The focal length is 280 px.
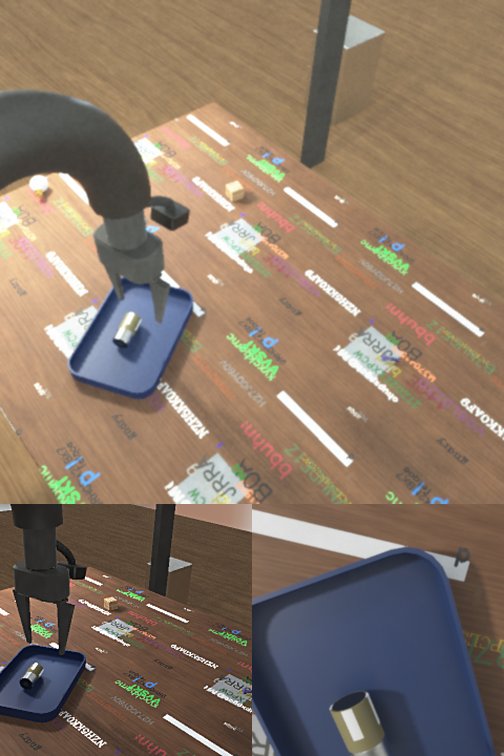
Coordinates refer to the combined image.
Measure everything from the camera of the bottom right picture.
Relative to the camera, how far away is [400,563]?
17.4 cm

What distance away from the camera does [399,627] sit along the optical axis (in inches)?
7.13

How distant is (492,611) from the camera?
0.594ft

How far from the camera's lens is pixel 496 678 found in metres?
0.189

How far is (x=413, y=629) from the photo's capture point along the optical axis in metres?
0.181

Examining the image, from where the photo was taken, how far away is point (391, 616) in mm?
180

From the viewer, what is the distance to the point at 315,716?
0.193m

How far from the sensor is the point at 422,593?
0.177 meters

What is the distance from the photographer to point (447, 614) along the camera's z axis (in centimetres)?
17.9
